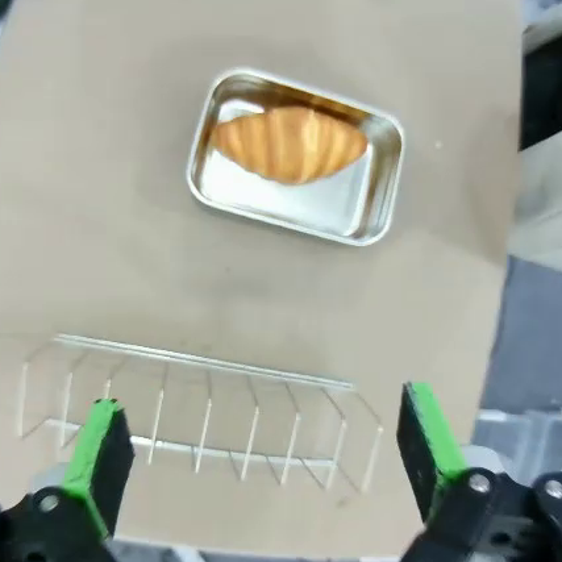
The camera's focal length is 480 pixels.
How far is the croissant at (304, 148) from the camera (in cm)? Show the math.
Actual span ~ 12.4 cm
Edges: (225, 122), (350, 164)
Span in the image = sqrt((350 - 225)**2 + (164 - 122)**2) = 132 px
Distance from the camera = focal length * actual span / span in the image = 480 * 12.4 / 132 = 45.1 cm
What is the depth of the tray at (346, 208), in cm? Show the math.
Actual span ~ 19.8 cm
Edges: (198, 129), (396, 183)
Span in the image = sqrt((396 - 198)**2 + (183 - 129)**2) = 205 px
Distance from the camera = focal length * actual span / span in the image = 480 * 19.8 / 205 = 46.4 cm
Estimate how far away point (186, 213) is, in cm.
45.7
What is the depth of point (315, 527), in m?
0.487
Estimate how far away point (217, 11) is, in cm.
45.7
